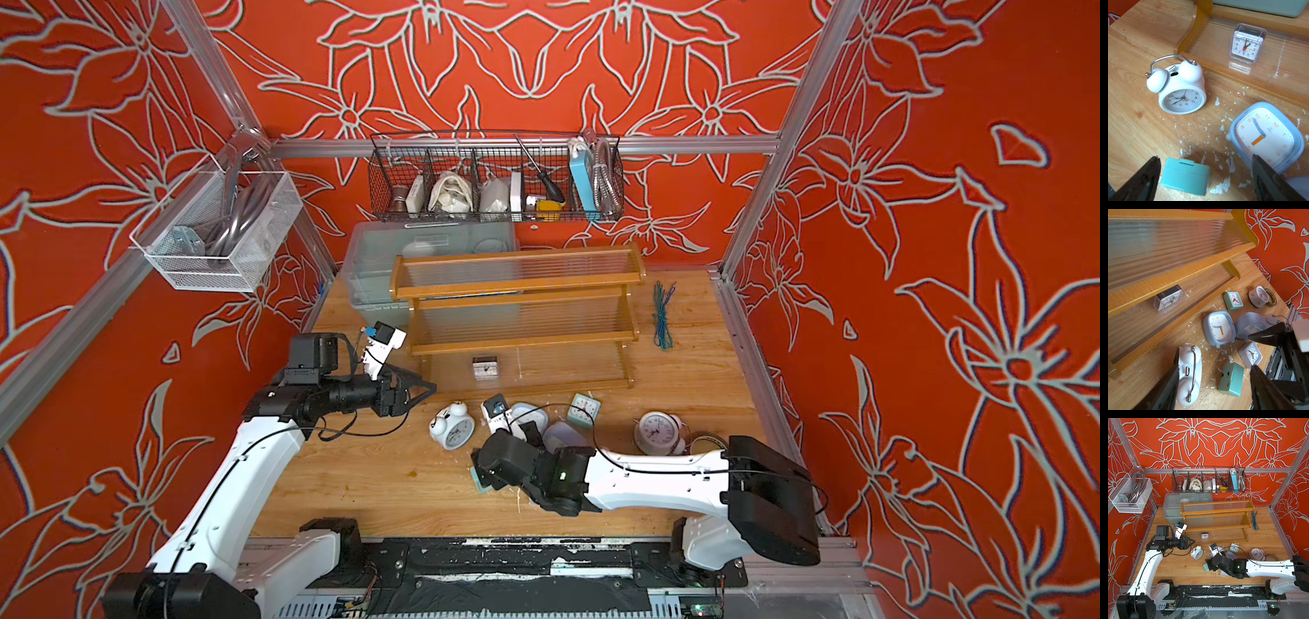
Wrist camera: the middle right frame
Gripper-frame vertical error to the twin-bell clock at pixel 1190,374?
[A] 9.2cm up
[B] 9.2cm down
B
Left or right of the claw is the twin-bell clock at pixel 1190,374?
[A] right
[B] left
B
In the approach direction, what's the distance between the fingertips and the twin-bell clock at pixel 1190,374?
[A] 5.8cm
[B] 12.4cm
A
